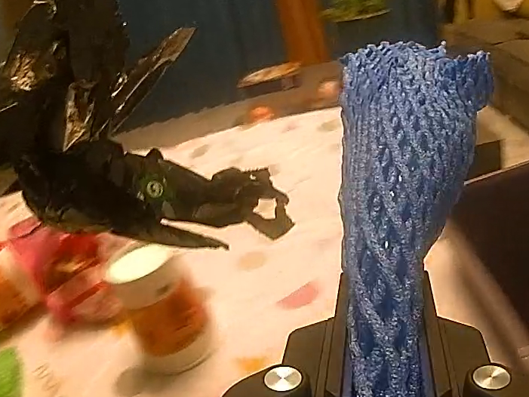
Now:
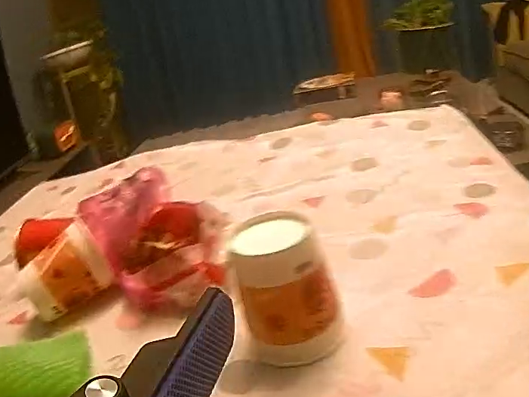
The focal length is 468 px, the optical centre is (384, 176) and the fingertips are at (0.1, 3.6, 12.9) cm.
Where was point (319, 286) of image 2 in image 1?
[184, 304]
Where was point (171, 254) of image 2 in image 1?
[77, 275]
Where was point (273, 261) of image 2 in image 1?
[138, 286]
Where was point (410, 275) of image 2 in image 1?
[284, 285]
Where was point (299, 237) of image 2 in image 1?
[159, 263]
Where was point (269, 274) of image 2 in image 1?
[137, 297]
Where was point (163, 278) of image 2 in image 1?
[73, 297]
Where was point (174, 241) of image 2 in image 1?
[80, 263]
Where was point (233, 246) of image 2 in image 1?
[111, 272]
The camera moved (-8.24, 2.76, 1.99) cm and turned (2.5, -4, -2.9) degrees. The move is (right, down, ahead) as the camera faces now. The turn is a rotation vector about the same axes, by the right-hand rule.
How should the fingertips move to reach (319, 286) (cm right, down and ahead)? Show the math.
Same point in image 1: (184, 304)
Lens distortion: too large to triangulate
Depth by eye ≈ 27.5 cm
Right of the camera ≈ -3.9 cm
Down from the camera ≈ 6.6 cm
Offset = (right, down, depth) - fingertips = (-3.9, 6.6, 27.5) - (0.1, 3.6, 12.9) = (-4.0, 3.0, 14.6) cm
Is that point where the fingertips would close? no
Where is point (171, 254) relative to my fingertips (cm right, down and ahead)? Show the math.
Same point in image 1: (77, 275)
Lens distortion: too large to triangulate
Depth by eye ≈ 32.7 cm
Right of the camera ≈ -16.2 cm
Down from the camera ≈ 6.0 cm
Offset = (right, down, depth) - fingertips = (-16.2, 6.0, 32.7) - (0.1, 3.6, 12.9) = (-16.3, 2.4, 19.8) cm
Is that point where the fingertips would close? no
